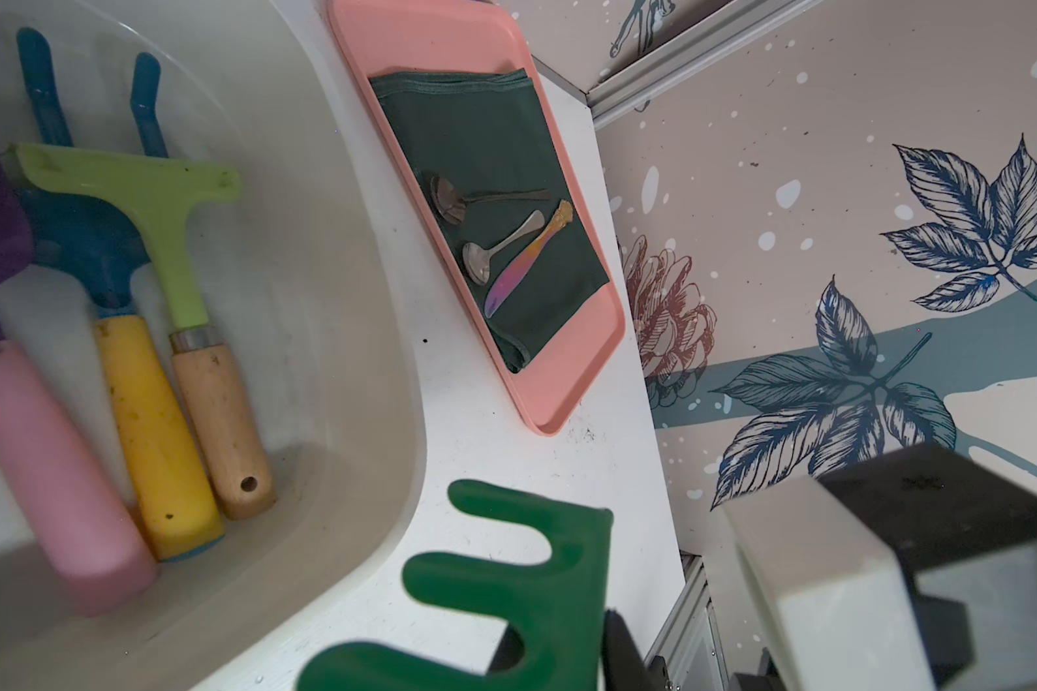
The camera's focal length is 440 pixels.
Estimate the physical length of the yellow handle @ <160, 449> from the picture. (Unit: centimetres)
Answer:
~9.9 cm
Where along the depth axis is the yellow handle @ <160, 449>, counting from the camera (centimetres)?
Answer:
~18.8 cm
